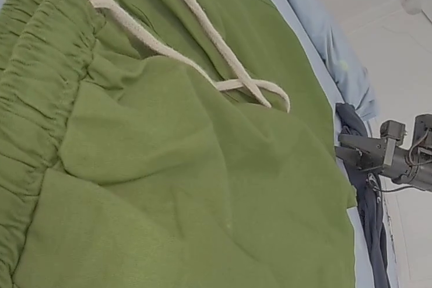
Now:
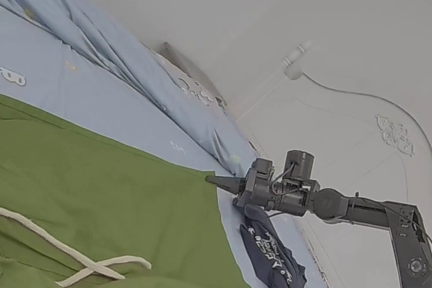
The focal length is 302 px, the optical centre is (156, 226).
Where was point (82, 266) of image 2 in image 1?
[233, 75]
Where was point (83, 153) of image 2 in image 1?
out of view
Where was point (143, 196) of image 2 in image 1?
[274, 50]
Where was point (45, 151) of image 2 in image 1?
out of view
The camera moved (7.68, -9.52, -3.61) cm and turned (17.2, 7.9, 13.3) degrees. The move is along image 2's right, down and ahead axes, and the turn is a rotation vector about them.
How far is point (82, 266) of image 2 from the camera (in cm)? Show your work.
Same point in image 1: (233, 75)
Lens distortion: too large to triangulate
Depth by eye: about 28.8 cm
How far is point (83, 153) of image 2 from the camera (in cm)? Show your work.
Same point in image 1: out of view, so can't triangulate
Depth by eye: about 40.3 cm
